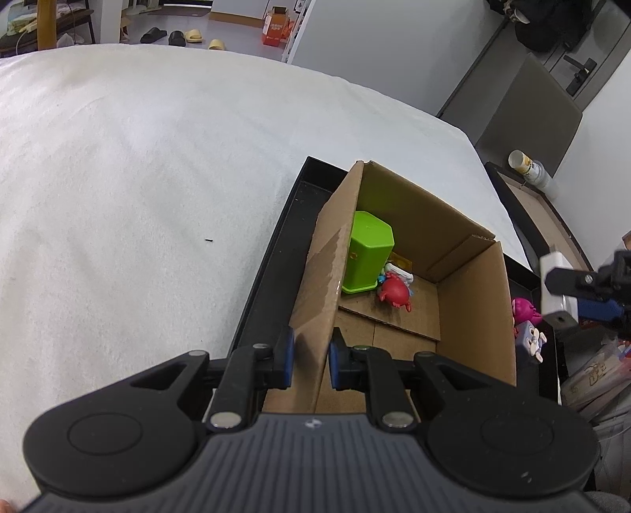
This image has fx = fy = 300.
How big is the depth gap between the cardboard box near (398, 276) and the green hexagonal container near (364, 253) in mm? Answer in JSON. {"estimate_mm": 36}
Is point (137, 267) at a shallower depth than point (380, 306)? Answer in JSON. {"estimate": true}
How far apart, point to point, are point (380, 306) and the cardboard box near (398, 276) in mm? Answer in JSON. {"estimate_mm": 30}
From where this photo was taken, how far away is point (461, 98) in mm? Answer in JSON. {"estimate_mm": 1218}
